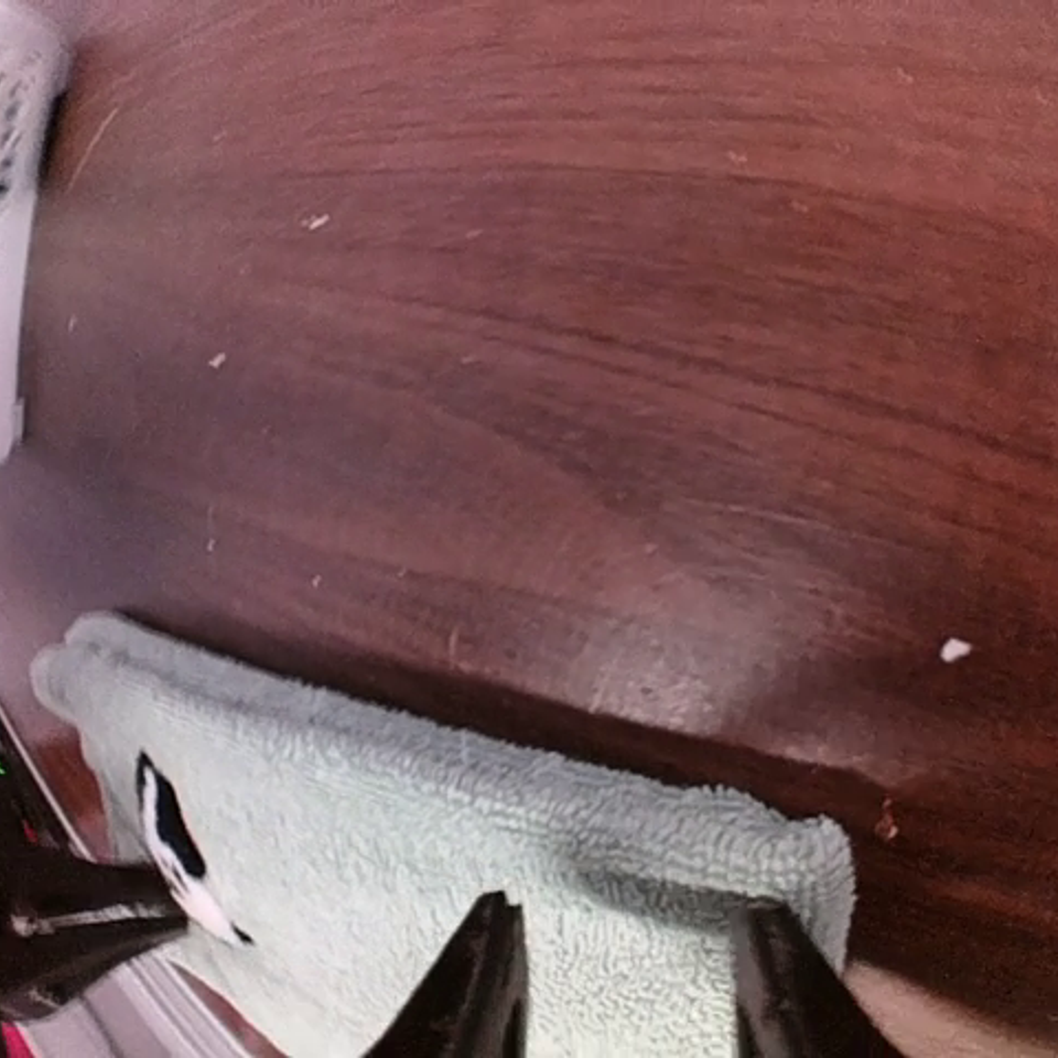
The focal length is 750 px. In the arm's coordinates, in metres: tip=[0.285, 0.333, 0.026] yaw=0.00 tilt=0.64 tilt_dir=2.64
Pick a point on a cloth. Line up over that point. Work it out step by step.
Cloth: pixel (353, 825)
Going straight down, the gripper lands at: (646, 908)
Gap right in the image ≈ -0.061 m
Gap up in the image ≈ -0.005 m, after correcting for the viewing angle (in raw pixels, the point is above the landing spot)
Image right, in the arm's axes = (cos(yaw), sin(yaw)) = (cos(0.00), sin(0.00)) = (1.000, 0.000)
Image up, in the arm's axes = (-sin(yaw), cos(yaw)) = (0.000, 1.000)
Move = gap right · image right + gap up · image up = -0.061 · (1.000, 0.000) + (-0.005) · (0.000, 1.000) = (-0.061, -0.005) m
Target = tip + move = (0.285, 0.333) + (-0.061, -0.005) = (0.224, 0.328) m
Length of the move = √((-0.061)² + (-0.005)²) = 0.061 m
Already lined up (within 0.02 m)? 0.061 ≥ 0.02, so no
